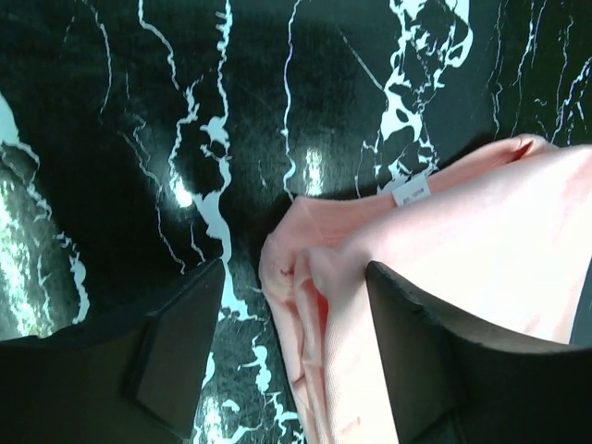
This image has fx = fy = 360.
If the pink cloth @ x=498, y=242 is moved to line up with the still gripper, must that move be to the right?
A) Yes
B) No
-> B
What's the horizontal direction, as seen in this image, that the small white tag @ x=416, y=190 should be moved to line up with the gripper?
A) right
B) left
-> B
